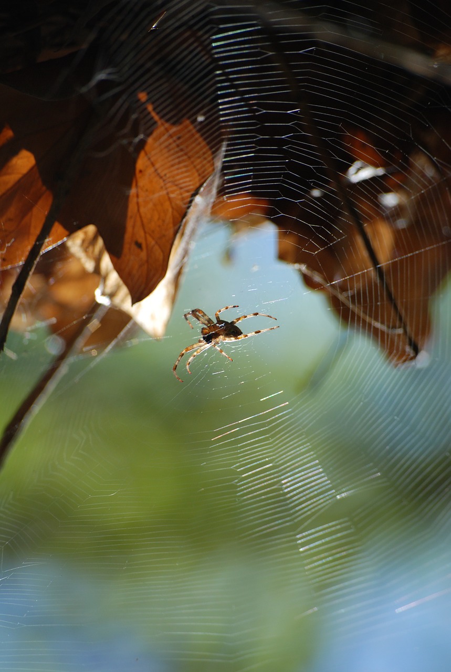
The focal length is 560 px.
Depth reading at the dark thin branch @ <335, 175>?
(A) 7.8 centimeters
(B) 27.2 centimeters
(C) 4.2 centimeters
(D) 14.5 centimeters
D
